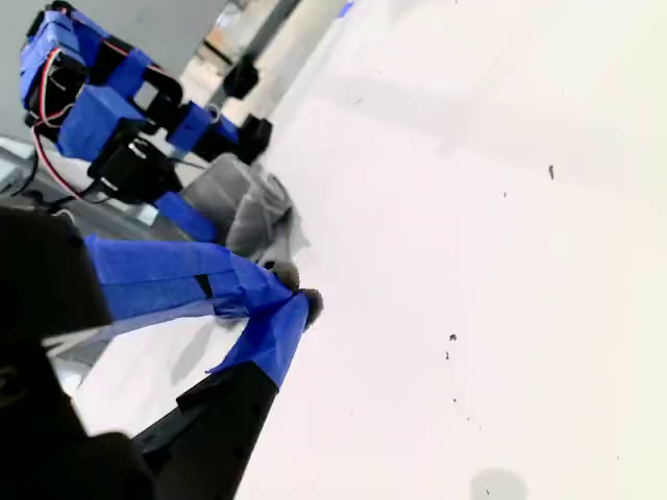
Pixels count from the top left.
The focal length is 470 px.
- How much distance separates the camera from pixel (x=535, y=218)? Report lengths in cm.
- 18.9 centimetres.
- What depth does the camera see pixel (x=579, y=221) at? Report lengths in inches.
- 6.9 inches.
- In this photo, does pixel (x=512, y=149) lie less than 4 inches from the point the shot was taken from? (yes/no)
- No.
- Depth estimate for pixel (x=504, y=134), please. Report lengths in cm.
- 22.1 centimetres.
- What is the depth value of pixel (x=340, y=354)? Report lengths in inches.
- 9.8 inches.
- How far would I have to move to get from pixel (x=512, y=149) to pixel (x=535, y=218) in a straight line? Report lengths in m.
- 0.041 metres.
